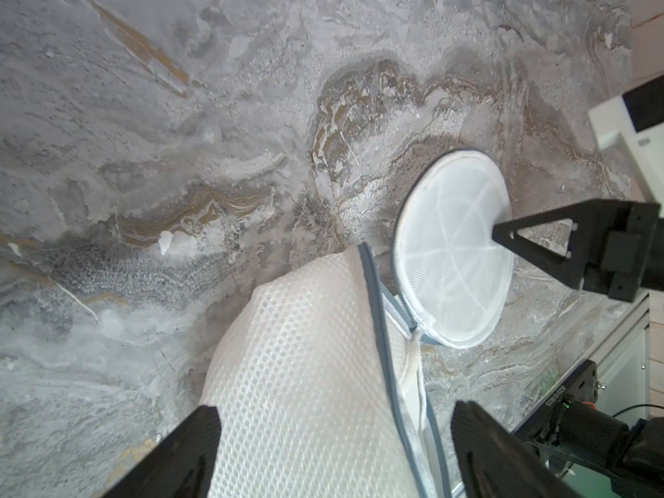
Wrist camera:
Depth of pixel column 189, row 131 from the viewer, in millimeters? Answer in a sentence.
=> Pixel column 189, row 131 is at a depth of 161mm.
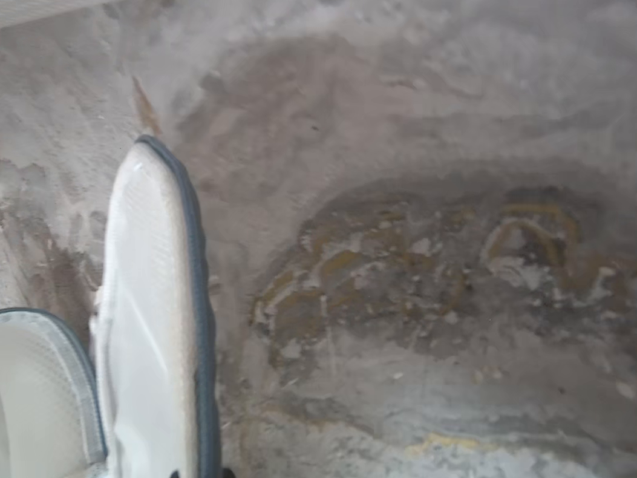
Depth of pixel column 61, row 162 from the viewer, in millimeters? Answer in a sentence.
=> Pixel column 61, row 162 is at a depth of 225mm.
